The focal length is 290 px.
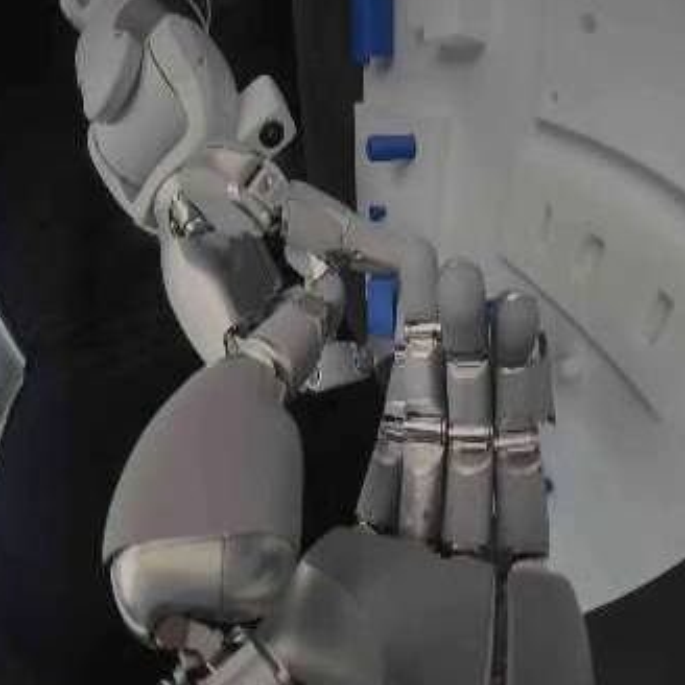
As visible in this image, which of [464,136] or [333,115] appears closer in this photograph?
[464,136]

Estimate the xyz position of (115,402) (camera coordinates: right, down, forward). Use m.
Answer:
(-0.930, 0.177, 0.927)

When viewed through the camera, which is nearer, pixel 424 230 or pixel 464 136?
pixel 464 136

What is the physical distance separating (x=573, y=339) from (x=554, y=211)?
2.06 inches

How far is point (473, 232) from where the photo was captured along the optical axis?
0.566 ft

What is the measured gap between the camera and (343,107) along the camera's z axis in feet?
1.127

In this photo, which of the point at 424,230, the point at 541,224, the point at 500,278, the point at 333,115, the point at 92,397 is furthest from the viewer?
the point at 92,397

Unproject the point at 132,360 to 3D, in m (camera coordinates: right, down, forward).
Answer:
(-0.943, 0.047, 1.066)

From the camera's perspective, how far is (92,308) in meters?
1.201

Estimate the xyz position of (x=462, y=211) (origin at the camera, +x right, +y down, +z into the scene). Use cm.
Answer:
(8.1, -7.2, 17.7)

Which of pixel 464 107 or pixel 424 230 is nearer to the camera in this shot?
pixel 464 107

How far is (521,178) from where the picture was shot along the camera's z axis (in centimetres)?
12.3

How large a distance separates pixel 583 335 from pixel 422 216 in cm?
14.2

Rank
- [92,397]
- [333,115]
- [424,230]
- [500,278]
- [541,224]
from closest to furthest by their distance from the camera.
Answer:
[541,224] < [500,278] < [424,230] < [333,115] < [92,397]

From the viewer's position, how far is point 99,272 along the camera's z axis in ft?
3.706

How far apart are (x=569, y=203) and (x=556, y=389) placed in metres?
0.085

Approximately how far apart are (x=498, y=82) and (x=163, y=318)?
1459 mm

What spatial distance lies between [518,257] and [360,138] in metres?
0.212

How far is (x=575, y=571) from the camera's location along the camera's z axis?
0.129 metres

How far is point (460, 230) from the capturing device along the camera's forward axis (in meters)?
0.184

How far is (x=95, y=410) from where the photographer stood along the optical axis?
90.5 cm

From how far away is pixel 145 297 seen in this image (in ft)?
4.300

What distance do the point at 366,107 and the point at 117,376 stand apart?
1.304m
